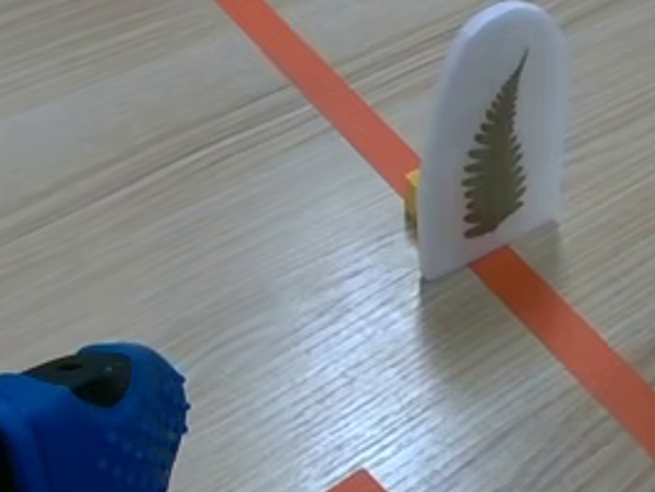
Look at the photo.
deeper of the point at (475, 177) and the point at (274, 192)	the point at (274, 192)
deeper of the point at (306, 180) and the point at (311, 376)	the point at (306, 180)
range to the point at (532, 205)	37 cm
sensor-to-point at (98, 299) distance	37 cm
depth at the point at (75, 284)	38 cm
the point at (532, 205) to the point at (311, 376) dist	11 cm
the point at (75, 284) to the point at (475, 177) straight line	15 cm
